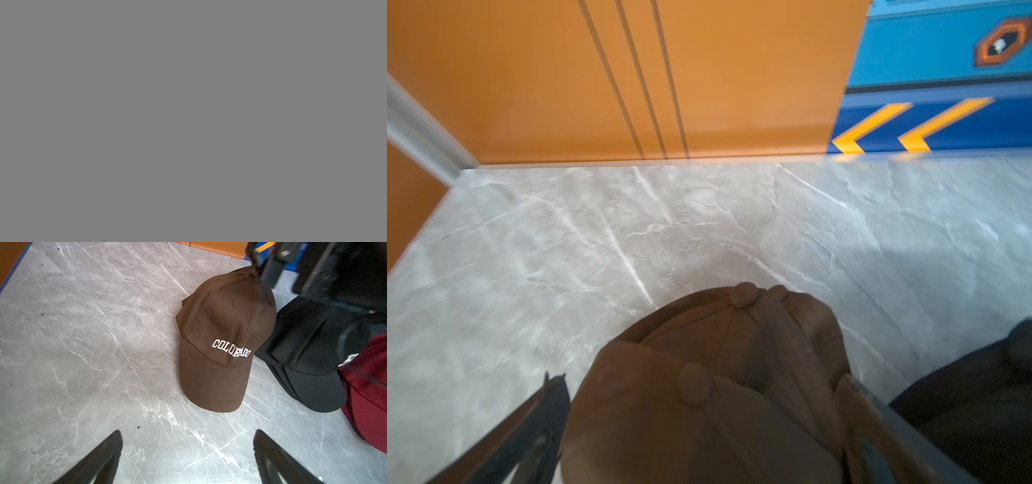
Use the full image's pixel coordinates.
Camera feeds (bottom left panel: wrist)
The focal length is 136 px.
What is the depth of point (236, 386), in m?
0.27
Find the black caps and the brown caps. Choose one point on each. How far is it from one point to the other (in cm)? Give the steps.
Black caps: at (303, 347), depth: about 26.6 cm
Brown caps: at (220, 336), depth: about 23.3 cm
Gap across the image: about 17.3 cm
Depth gap = 26.6 - 23.3 = 3.3 cm
Total distance = sqrt(gap across the image^2 + depth gap^2) = sqrt(17.3^2 + 3.3^2) = 17.6 cm
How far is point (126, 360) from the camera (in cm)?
26.6
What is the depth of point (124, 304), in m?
0.31
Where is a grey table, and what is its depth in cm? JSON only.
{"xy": [83, 347], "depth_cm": 25.8}
